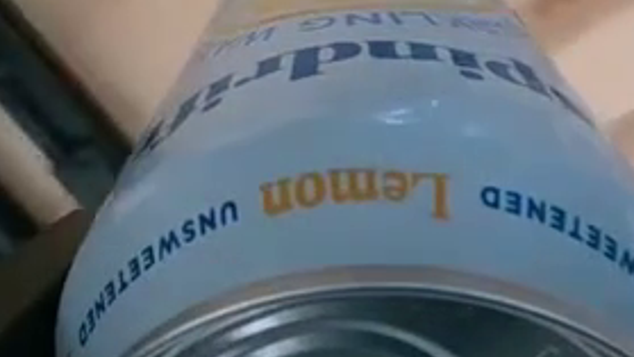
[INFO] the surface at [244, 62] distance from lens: 8 centimeters
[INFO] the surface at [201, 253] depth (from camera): 6 centimeters
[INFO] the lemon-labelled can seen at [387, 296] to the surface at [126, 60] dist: 23 centimeters
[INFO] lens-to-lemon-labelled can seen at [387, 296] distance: 6 centimeters
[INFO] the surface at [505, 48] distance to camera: 8 centimeters
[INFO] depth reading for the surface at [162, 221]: 6 centimeters
